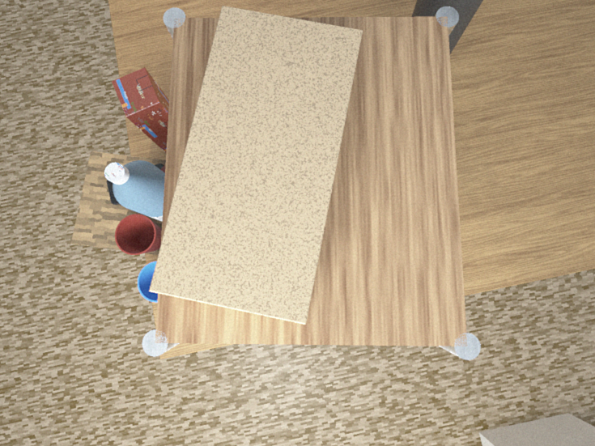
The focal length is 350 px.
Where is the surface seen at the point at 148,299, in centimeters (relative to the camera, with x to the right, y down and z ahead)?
(-30.3, 15.5, 70.5)

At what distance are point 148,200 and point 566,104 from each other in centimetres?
98.6

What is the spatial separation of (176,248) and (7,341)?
1.857m

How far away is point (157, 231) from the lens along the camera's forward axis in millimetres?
749

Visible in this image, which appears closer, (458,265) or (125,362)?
(458,265)

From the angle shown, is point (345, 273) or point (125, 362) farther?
point (125, 362)

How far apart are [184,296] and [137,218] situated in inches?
22.84

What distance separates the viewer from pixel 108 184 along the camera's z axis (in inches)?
32.55

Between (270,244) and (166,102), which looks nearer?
(270,244)

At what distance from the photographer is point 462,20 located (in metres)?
0.446

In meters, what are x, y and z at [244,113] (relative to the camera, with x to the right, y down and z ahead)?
(-0.040, -0.082, 0.263)

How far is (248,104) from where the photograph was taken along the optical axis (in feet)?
0.865

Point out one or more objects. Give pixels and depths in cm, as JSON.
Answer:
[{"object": "box", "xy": [259, 165], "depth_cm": 25.7}, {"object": "cup", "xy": [138, 235], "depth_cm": 80.6}, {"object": "bottle", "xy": [138, 187], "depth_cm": 55.8}]

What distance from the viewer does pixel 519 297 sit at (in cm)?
158.5

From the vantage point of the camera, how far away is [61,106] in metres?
1.706

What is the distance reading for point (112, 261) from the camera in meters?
1.602

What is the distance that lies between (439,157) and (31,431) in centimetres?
199.7

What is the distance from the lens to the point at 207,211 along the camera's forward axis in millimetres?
252
